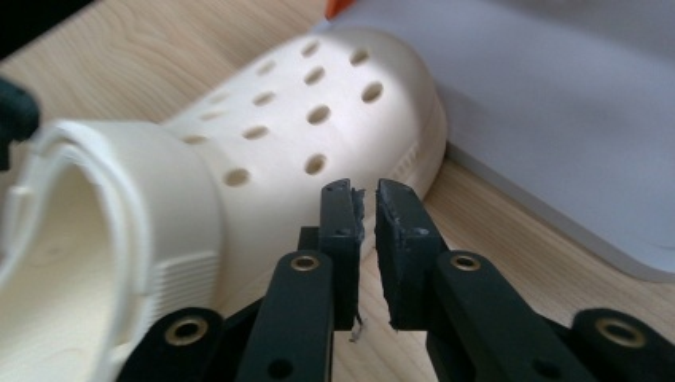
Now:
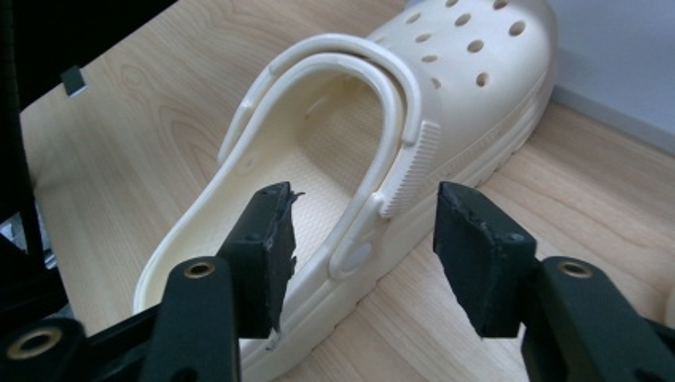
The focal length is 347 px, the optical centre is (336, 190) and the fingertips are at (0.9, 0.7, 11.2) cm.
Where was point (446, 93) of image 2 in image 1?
[252, 190]
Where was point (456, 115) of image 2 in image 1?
[261, 222]
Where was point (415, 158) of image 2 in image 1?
[155, 311]
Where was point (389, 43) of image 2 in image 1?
[226, 103]
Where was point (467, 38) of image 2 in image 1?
[310, 103]
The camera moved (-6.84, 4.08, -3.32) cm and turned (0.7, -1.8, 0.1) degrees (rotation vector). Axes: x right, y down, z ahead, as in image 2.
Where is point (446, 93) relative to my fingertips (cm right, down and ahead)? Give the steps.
In image 1: (252, 190)
Lens distortion: small
With the camera's turn undone = (252, 190) rotated by (-0.7, 1.8, -0.1) degrees = (263, 194)
Shift in x = 263 − 446 = -183 px
Pixels from centre = 263 − 336 = -73 px
Depth = (focal length × move right − pixels from centre × move ahead) ÷ shift = (347 × (-6.84) − (-73) × (-3.32)) ÷ (-183) = (-2373.48 − 242.36) ÷ (-183) = -2615.84 ÷ (-183) = 14.3 cm
Right of the camera = (x − centre x) × depth ÷ focal length = (446 − 336) × 14.3 ÷ 347 = 4.5 cm
Down from the camera = (y − centre y) × depth ÷ focal length = (93 − 190) × 14.3 ÷ 347 = -4.0 cm
Offset = (right, down, depth) − fingertips = (4.5, -4.0, 14.3) − (0.9, 0.7, 11.2) = (3.6, -4.7, 3.1) cm
Between the fingers? no
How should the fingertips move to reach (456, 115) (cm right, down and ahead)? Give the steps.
In image 1: (261, 222)
Lens distortion: small
With the camera's turn undone = (261, 222) rotated by (-0.7, 1.8, -0.1) degrees = (272, 226)
Shift in x = 272 − 456 = -184 px
Pixels from centre = 272 − 336 = -64 px
Depth = (focal length × move right − pixels from centre × move ahead) ÷ shift = (347 × (-6.84) − (-64) × (-3.32)) ÷ (-184) = (-2373.48 − 212.48) ÷ (-184) = -2585.96 ÷ (-184) = 14.1 cm
Right of the camera = (x − centre x) × depth ÷ focal length = (456 − 336) × 14.1 ÷ 347 = 4.9 cm
Down from the camera = (y − centre y) × depth ÷ focal length = (115 − 190) × 14.1 ÷ 347 = -3.0 cm
Offset = (right, down, depth) − fingertips = (4.9, -3.0, 14.1) − (0.9, 0.7, 11.2) = (4.0, -3.7, 2.9) cm
Between the fingers? no
